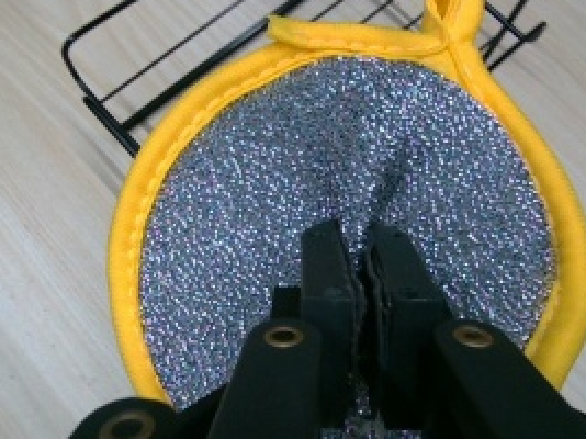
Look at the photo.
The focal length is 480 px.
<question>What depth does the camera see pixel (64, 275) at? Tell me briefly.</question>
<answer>Close to 252 millimetres.</answer>
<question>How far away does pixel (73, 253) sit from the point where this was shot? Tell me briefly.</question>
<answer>255 millimetres.</answer>
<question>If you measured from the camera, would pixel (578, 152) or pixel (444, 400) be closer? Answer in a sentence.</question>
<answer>Pixel (444, 400) is in front.</answer>
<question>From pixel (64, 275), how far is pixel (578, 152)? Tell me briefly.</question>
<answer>About 293 millimetres.</answer>
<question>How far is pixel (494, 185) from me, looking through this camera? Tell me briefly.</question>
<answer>Around 125 millimetres.</answer>
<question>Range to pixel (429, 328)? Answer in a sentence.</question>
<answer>It's about 78 millimetres away.</answer>
